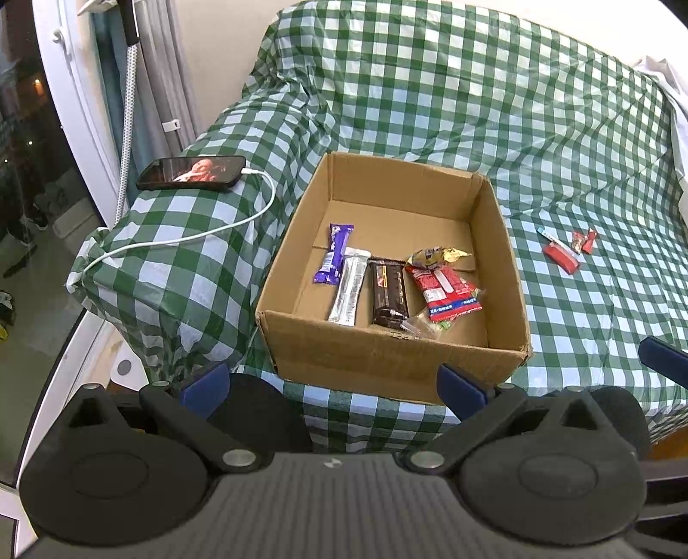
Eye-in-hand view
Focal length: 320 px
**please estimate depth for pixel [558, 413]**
about 69 millimetres

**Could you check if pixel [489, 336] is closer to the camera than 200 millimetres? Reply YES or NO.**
NO

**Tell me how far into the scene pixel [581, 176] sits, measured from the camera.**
about 609 millimetres

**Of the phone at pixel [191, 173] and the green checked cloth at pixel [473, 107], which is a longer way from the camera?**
the green checked cloth

